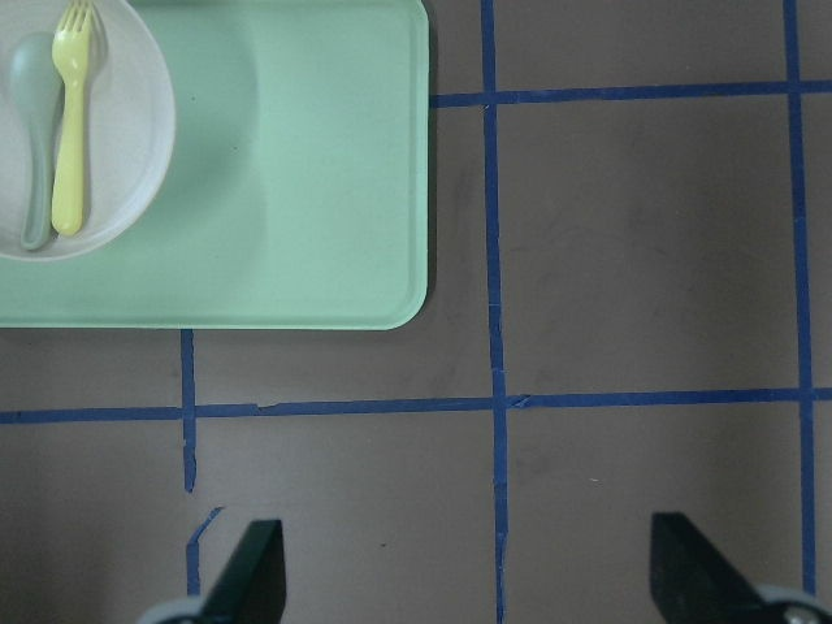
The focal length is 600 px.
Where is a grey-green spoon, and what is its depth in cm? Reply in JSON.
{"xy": [35, 81], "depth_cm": 43.6}
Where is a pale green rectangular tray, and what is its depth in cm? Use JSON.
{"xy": [287, 217], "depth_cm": 47.1}
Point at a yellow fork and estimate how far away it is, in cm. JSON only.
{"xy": [70, 46], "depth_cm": 42.3}
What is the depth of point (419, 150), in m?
0.467
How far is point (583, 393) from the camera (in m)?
0.473
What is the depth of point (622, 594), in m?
0.477
